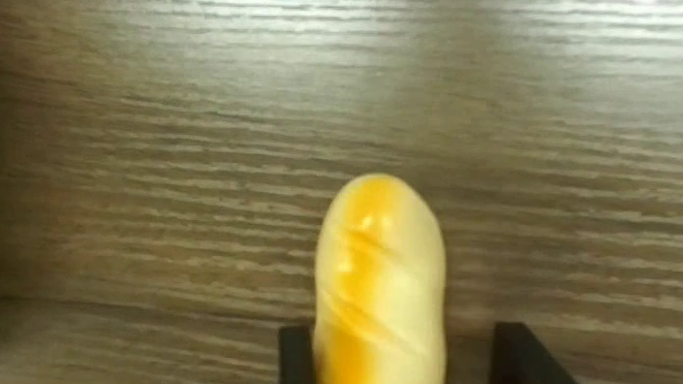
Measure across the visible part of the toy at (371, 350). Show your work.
True span ~ 3.0 cm
Edges: (312, 351), (446, 349)
Apparent span = sqrt((446 - 312)**2 + (351 - 349)**2) = 134 px
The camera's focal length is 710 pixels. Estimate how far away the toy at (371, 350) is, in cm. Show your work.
Depth = focal length * true span / apparent span = 710 * 3.0 / 134 = 15.9 cm
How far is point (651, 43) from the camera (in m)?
0.168
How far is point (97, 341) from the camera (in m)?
0.202
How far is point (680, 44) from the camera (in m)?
0.166
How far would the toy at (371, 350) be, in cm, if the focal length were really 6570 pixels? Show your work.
Depth = focal length * true span / apparent span = 6570 * 3.0 / 134 = 147.1 cm
